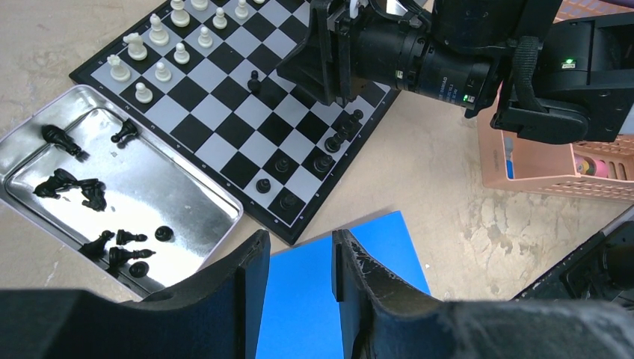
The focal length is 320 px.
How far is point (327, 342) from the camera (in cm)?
33.7
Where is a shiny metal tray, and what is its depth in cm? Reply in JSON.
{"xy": [161, 194], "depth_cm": 32.8}
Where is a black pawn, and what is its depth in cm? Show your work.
Location: (128, 129)
Edge pixels: (116, 142), (133, 124)
Apparent span = √((133 − 116)² + (142 − 124)²) = 25 px
Real span ≈ 2.4 cm
Distance from the camera = focal length × real span ÷ apparent span = 320 × 2.4 ÷ 25 = 30.7 cm
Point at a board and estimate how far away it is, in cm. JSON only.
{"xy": [234, 129], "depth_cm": 35.3}
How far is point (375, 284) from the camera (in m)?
0.083
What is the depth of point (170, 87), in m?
0.343
